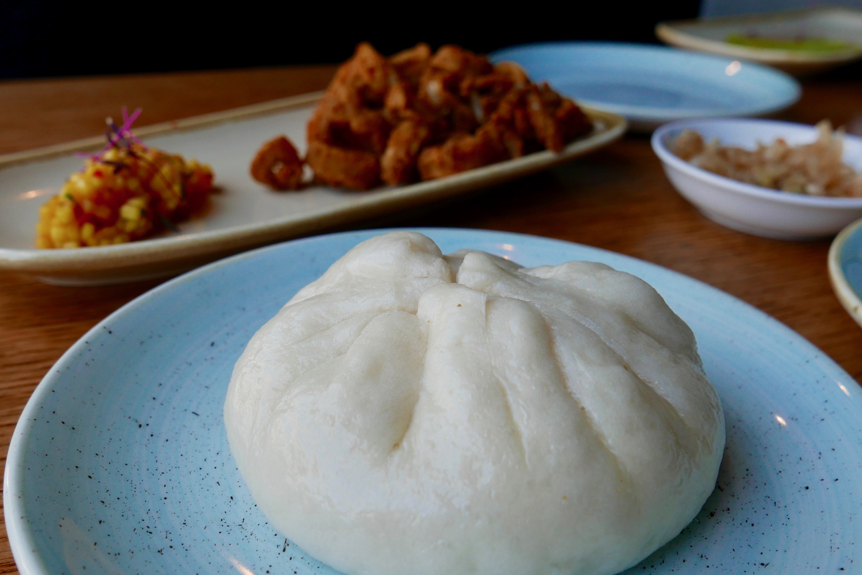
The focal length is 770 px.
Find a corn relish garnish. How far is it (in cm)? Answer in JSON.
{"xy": [123, 195], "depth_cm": 28.3}
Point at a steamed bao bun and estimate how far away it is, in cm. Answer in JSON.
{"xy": [473, 420], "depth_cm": 16.3}
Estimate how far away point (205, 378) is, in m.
0.204
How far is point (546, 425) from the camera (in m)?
0.162
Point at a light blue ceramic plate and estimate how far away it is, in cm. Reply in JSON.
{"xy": [655, 82], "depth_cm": 48.5}
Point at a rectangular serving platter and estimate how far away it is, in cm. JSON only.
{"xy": [234, 210], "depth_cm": 31.7}
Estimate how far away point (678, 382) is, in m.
0.176
